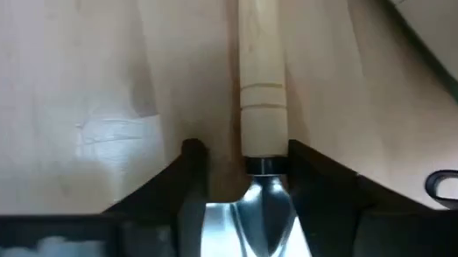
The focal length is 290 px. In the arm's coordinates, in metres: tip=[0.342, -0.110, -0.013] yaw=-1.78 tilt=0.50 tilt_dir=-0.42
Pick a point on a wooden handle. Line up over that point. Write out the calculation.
Wooden handle: pixel (263, 140)
Going straight down, the gripper lands at: (252, 154)
Error right in the picture ≈ 0.000 m
Error up in the picture ≈ 0.005 m
Picture right, in the arm's axes = (cos(yaw), sin(yaw)) = (cos(-1.78), sin(-1.78)) = (-0.208, -0.978)
Picture up, in the arm's axes = (-sin(yaw), cos(yaw)) = (0.978, -0.208)
Move = error right × picture right + error up × picture up = 0.000 × (-0.208, -0.978) + 0.005 × (0.978, -0.208) = (0.005, -0.001) m
Target = tip + move = (0.342, -0.110) + (0.005, -0.001) = (0.347, -0.111) m
Length of the move = √(0.005² + (-0.001)²) = 0.005 m
Lined up to begin with (within 0.02 m)? 0.005 < 0.02, so yes
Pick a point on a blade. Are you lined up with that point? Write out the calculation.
Blade: pixel (248, 229)
Going straight down, the gripper lands at: (252, 154)
Error right in the picture ≈ -0.003 m
Error up in the picture ≈ -0.026 m
Picture right, in the arm's axes = (cos(yaw), sin(yaw)) = (cos(-1.78), sin(-1.78)) = (-0.208, -0.978)
Picture up, in the arm's axes = (-sin(yaw), cos(yaw)) = (0.978, -0.208)
Move = error right × picture right + error up × picture up = -0.003 × (-0.208, -0.978) + (-0.026) × (0.978, -0.208) = (-0.025, 0.008) m
Target = tip + move = (0.342, -0.110) + (-0.025, 0.008) = (0.317, -0.102) m
Length of the move = √((-0.025)² + 0.008²) = 0.026 m
Lined up (within 0.02 m)? 0.026 ≥ 0.02, so no
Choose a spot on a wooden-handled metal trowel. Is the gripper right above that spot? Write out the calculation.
Wooden-handled metal trowel: pixel (262, 82)
Going straight down, the gripper lands at: (252, 154)
Error right in the picture ≈ -0.001 m
Error up in the picture ≈ 0.024 m
Picture right, in the arm's axes = (cos(yaw), sin(yaw)) = (cos(-1.78), sin(-1.78)) = (-0.208, -0.978)
Picture up, in the arm's axes = (-sin(yaw), cos(yaw)) = (0.978, -0.208)
Move = error right × picture right + error up × picture up = -0.001 × (-0.208, -0.978) + 0.024 × (0.978, -0.208) = (0.024, -0.004) m
Target = tip + move = (0.342, -0.110) + (0.024, -0.004) = (0.366, -0.114) m
Length of the move = √(0.024² + (-0.004)²) = 0.024 m
Lined up (within 0.02 m)? 0.024 ≥ 0.02, so no
